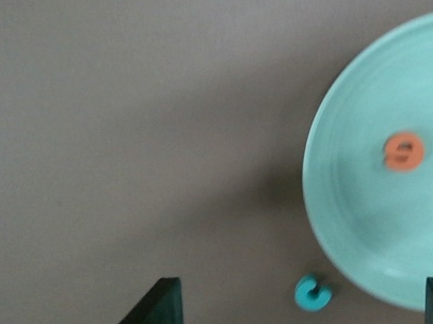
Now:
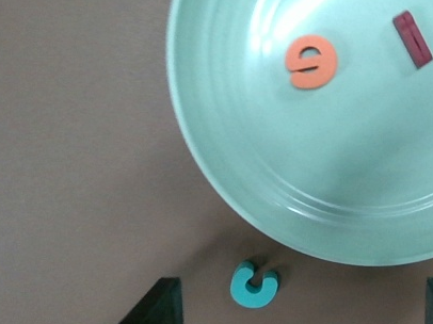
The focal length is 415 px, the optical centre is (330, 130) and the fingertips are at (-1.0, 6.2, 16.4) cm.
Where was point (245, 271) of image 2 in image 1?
[309, 283]
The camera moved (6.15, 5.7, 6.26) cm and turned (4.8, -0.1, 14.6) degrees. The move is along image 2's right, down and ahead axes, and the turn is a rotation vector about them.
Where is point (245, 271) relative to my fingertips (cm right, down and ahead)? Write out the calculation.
Same point in image 1: (309, 283)
Lens distortion: small
Corrected for the turn = (309, 283) rotated by (-4.8, 0.1, -14.6) degrees = (354, 324)
Disparity in x = 354 - 245 = 109 px
Pixels from centre = 354 - 330 = 24 px
Depth = (focal length × move right - pixels from centre × move ahead) / disparity = (415 × 6.15 - 24 × 6.26) / 109 = (2552.25 - 150.24) / 109 = 2402.01 / 109 = 22.0 cm
Right of the camera = (x - centre x) × depth / focal length = (245 - 330) × 22.0 / 415 = -4.5 cm
Down from the camera = (y - centre y) × depth / focal length = (271 - 130) × 22.0 / 415 = 7.5 cm
Offset = (right, down, depth) - fingertips = (-4.5, 7.5, 22.0) - (-1.0, 6.2, 16.4) = (-3.5, 1.3, 5.6) cm
Between the fingers? no
